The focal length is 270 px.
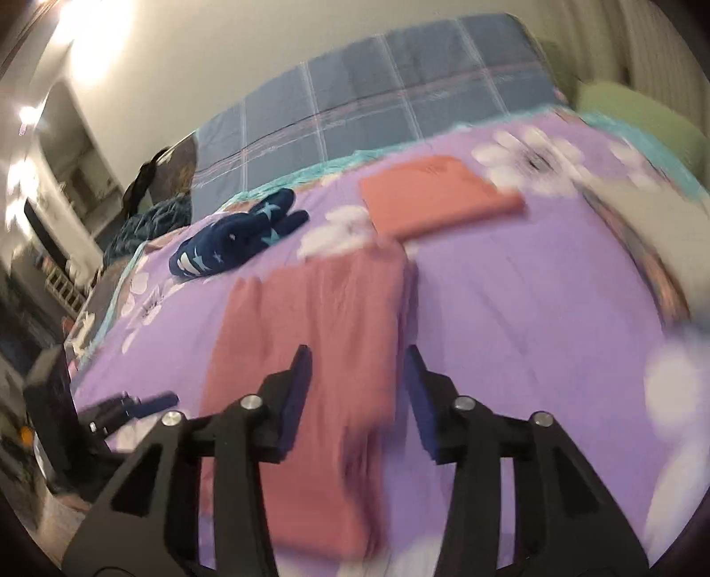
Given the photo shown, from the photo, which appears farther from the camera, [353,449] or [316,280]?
[316,280]

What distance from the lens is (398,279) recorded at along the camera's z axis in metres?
0.242

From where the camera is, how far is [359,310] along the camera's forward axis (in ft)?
0.794

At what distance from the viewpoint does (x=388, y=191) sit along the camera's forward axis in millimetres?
432

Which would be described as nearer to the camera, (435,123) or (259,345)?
(259,345)

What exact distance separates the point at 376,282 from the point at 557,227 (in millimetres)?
220

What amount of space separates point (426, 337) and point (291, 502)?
0.538 ft

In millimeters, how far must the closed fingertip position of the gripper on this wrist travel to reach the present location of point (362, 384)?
71

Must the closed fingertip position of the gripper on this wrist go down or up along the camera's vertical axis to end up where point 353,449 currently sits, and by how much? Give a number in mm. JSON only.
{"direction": "down", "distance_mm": 74}

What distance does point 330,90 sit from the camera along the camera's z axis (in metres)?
0.793

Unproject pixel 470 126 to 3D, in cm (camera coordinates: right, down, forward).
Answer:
(35.0, -47.4, 68.2)

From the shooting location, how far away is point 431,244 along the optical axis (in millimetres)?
285

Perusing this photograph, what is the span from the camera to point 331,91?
0.793 metres

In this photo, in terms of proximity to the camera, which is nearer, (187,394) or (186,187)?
(187,394)

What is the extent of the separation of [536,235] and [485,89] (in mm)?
759

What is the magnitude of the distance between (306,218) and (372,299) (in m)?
0.341

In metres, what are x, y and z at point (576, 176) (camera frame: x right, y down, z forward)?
(0.386, -0.184, 0.333)

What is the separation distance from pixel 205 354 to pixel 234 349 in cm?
6.1

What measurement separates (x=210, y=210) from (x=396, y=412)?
1.010m

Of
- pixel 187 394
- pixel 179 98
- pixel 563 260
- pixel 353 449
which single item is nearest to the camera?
pixel 353 449

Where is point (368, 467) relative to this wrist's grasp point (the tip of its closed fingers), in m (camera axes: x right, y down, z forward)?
(0.007, 0.082, 0.017)

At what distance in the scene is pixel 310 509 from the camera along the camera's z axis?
0.447 feet

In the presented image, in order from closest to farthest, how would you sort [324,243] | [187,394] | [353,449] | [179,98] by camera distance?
[353,449]
[187,394]
[324,243]
[179,98]

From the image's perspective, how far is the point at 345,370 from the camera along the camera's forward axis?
20.6 cm

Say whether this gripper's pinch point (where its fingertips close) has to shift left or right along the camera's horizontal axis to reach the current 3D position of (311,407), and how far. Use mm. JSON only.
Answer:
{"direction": "left", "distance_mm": 36}

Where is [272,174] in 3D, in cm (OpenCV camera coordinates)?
(-28.7, -37.1, 86.5)

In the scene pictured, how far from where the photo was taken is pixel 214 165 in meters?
0.936
